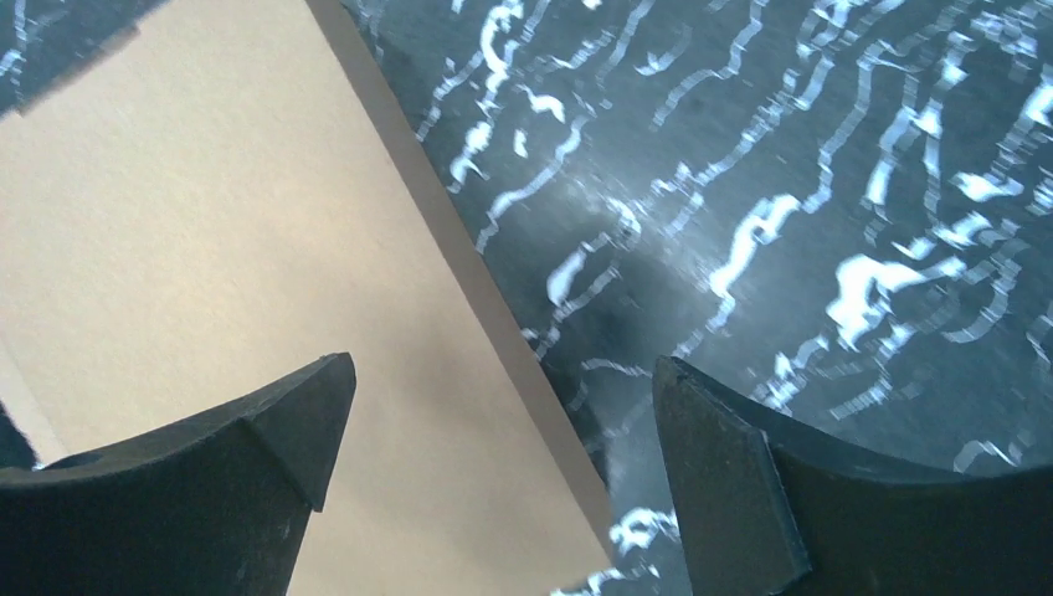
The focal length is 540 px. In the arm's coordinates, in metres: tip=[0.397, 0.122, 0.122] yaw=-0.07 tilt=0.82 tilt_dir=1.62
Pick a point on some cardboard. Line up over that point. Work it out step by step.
Cardboard: at (229, 247)
Spot straight below the gripper: (534, 327)
Gap right in the image ≈ -0.108 m
Gap up in the image ≈ 0.036 m
Image right, in the arm's axes = (cos(yaw), sin(yaw)) = (cos(-0.07), sin(-0.07)) = (0.998, -0.070)
Image up, in the arm's axes = (-sin(yaw), cos(yaw)) = (0.070, 0.998)
Move = gap right · image right + gap up · image up = -0.108 · (0.998, -0.070) + 0.036 · (0.070, 0.998) = (-0.105, 0.043) m
New position = tip + move = (0.397, 0.122) + (-0.105, 0.043) = (0.292, 0.165) m
Length of the move = √((-0.105)² + 0.043²) = 0.113 m
Lined up to begin with (within 0.02 m)? 0.113 ≥ 0.02, so no
